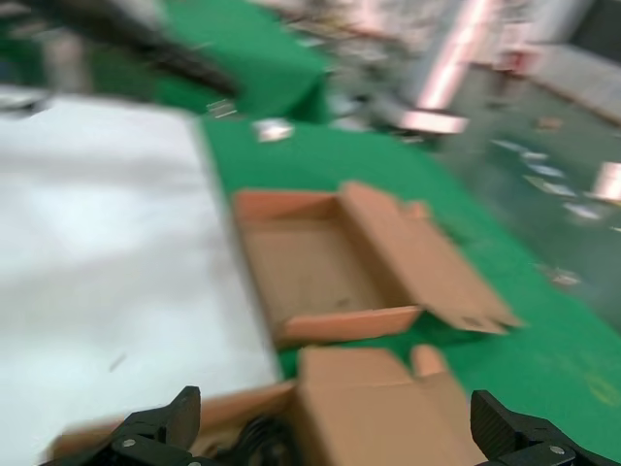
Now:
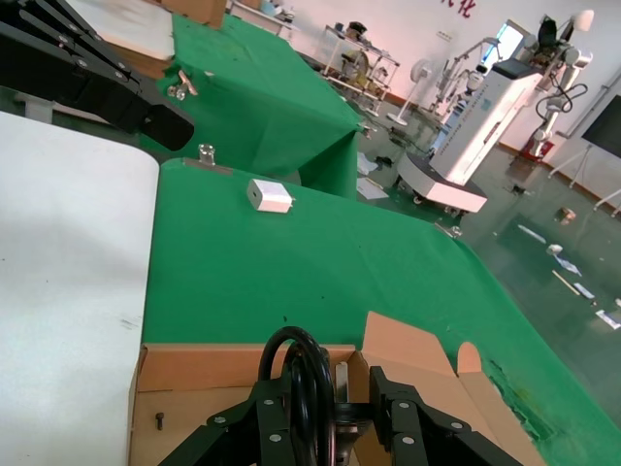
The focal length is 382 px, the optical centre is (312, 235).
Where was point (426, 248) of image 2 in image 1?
[386, 152]
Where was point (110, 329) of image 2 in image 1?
[204, 204]
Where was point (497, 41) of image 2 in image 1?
out of view
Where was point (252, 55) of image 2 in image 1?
[226, 22]
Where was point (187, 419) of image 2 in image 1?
[256, 234]
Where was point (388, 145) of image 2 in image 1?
[361, 82]
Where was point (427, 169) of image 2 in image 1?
[401, 99]
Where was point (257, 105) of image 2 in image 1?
[241, 66]
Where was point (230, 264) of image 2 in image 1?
[255, 171]
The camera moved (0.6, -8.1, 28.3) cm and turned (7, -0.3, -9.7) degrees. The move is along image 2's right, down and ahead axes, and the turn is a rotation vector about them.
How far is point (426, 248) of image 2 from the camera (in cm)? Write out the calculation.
In image 1: (386, 152)
Lens distortion: small
Without the rotation = (386, 152) rotated by (-7, 0.3, 9.7) degrees = (396, 213)
Disparity in y = 213 - 248 = -35 px
Pixels from centre = 213 - 235 = -22 px
Depth = (focal length * move down - pixels from centre * move ahead) / disparity = (382 * (-8.1) - (-22) * 28.3) / (-35) = (-3094.2 - (-622.6)) / (-35) = -2471.6 / (-35) = 70.6 cm
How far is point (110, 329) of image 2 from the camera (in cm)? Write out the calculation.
In image 1: (204, 204)
Lens distortion: small
Without the rotation = (204, 204) rotated by (-7, 0.3, 9.7) degrees = (210, 233)
Disparity in x = 210 - 110 = 100 px
Pixels from centre = 210 - 312 = -102 px
Depth = (focal length * move right - pixels from centre * move ahead) / disparity = (382 * 0.6 - (-102) * 28.3) / 100 = (229.2 - (-2886.6)) / 100 = 3115.8 / 100 = 31.2 cm
